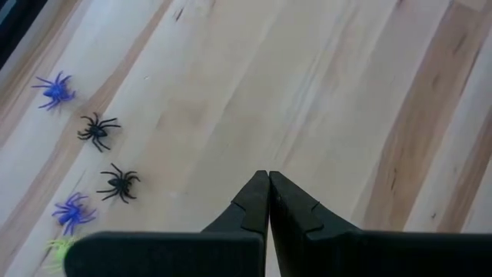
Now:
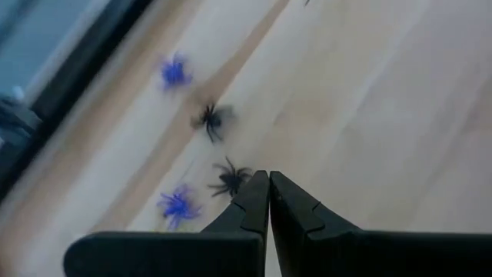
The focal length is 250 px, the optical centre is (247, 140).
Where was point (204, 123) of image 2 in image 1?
[90, 136]
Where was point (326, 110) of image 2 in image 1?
[198, 113]
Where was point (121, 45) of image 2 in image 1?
out of view
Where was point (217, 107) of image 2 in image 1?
[101, 120]
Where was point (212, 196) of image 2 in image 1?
[103, 200]
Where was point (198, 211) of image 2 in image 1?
[92, 215]
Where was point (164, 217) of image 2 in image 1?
[61, 225]
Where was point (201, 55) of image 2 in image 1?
[84, 72]
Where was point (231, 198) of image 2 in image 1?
[122, 199]
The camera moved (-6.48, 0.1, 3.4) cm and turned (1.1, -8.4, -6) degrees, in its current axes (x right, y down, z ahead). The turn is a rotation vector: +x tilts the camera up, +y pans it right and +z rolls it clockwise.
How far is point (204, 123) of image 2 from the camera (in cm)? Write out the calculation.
Match in image 1: (90, 136)
Lens distortion: small
Corrected for the turn = (90, 136) rotated by (-1.1, 8.4, 6) degrees = (138, 128)
Parallax in x = 138 − 204 = -66 px
Pixels from centre = 138 − 247 = -109 px
Depth = (focal length × move right − pixels from centre × move ahead) ÷ parallax = (250 × (-6.48) − (-109) × 3.4) ÷ (-66) = (-1620 − (-370.6)) ÷ (-66) = -1249.4 ÷ (-66) = 18.9 cm
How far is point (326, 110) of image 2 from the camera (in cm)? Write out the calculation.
Match in image 1: (198, 113)
Lens distortion: small
Corrected for the turn = (198, 113) rotated by (-1.1, 8.4, 6) degrees = (238, 115)
Parallax in x = 238 − 326 = -88 px
Pixels from centre = 238 − 247 = -9 px
Depth = (focal length × move right − pixels from centre × move ahead) ÷ parallax = (250 × (-6.48) − (-9) × 3.4) ÷ (-88) = (-1620 − (-30.6)) ÷ (-88) = -1589.4 ÷ (-88) = 18.1 cm
